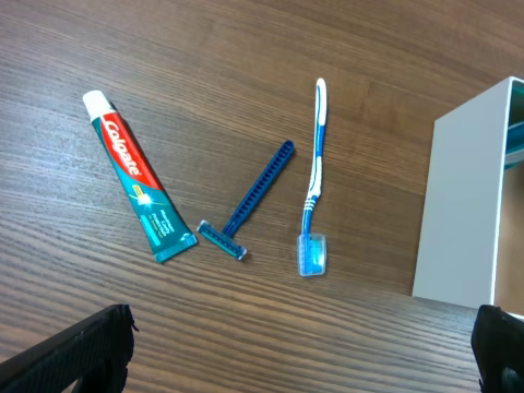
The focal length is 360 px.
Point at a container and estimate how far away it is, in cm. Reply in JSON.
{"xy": [457, 207], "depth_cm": 30.2}
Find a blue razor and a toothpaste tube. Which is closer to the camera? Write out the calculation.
Blue razor: at (252, 199), depth ≈ 30.7 cm
Toothpaste tube: at (135, 176), depth ≈ 27.9 cm
Compare the depths: 27.9 < 30.7
Closer to the camera: toothpaste tube
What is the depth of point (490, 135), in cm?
28.2
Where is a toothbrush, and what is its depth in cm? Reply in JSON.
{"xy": [314, 164], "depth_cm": 32.7}
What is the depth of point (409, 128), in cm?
36.8
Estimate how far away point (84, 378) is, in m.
0.08
